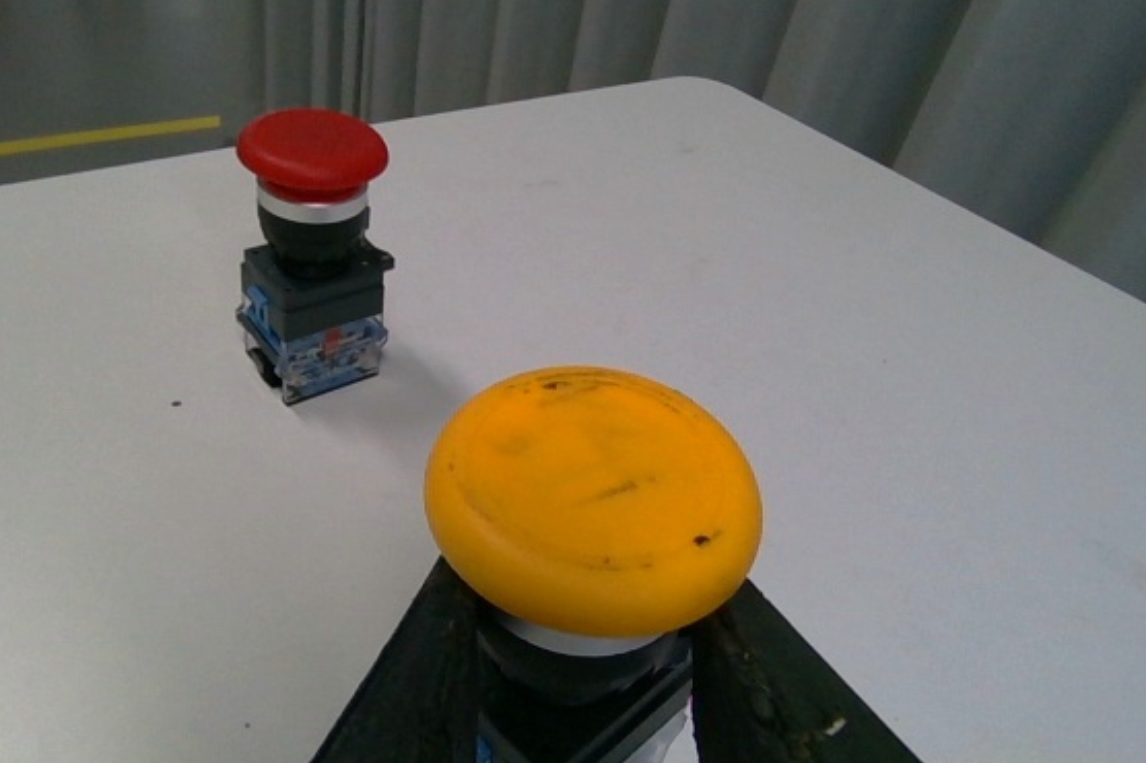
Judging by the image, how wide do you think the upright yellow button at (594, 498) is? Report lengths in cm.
3.6 centimeters
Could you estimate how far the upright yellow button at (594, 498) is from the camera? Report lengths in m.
0.084 meters
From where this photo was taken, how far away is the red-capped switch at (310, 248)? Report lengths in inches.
8.8 inches
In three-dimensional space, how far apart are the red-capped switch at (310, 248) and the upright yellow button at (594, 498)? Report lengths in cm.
16.0 centimeters
